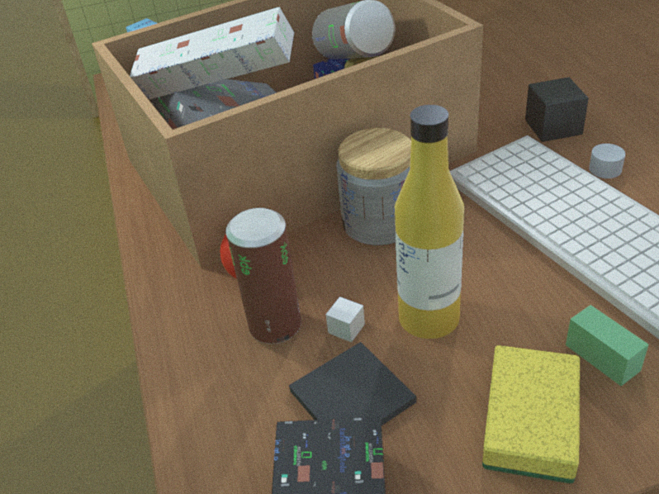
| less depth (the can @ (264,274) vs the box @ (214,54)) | the can |
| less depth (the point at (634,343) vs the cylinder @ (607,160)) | the point at (634,343) |
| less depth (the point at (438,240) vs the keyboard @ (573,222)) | the point at (438,240) |
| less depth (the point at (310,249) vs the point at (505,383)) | the point at (505,383) |
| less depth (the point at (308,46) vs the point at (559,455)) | the point at (559,455) |
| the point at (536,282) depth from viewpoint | 30 inches |
